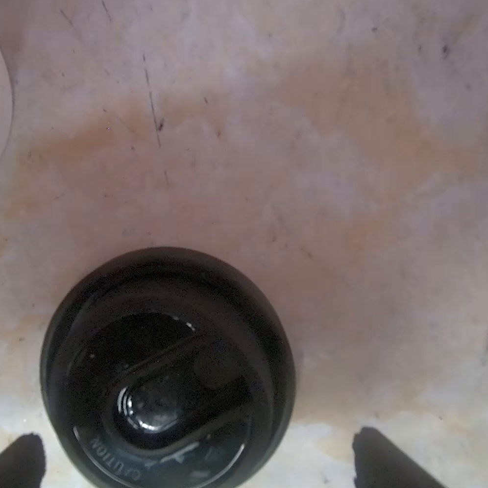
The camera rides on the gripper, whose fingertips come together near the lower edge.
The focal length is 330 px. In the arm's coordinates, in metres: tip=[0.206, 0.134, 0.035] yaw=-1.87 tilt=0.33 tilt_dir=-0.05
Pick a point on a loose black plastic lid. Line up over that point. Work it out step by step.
Loose black plastic lid: pixel (167, 378)
Going straight down, the gripper lands at: (200, 435)
Gap right in the picture ≈ -0.012 m
Gap up in the picture ≈ 0.017 m
Picture right, in the arm's axes = (cos(yaw), sin(yaw)) = (cos(-1.87), sin(-1.87)) = (-0.295, -0.956)
Picture up, in the arm's axes = (-sin(yaw), cos(yaw)) = (0.956, -0.295)
Move = gap right × picture right + gap up × picture up = -0.012 × (-0.295, -0.956) + 0.017 × (0.956, -0.295) = (0.020, 0.006) m
New position = tip + move = (0.206, 0.134) + (0.020, 0.006) = (0.226, 0.140) m
Length of the move = √(0.020² + 0.006²) = 0.021 m
Lined up before the move (within 0.02 m)? 0.021 ≥ 0.02, so no
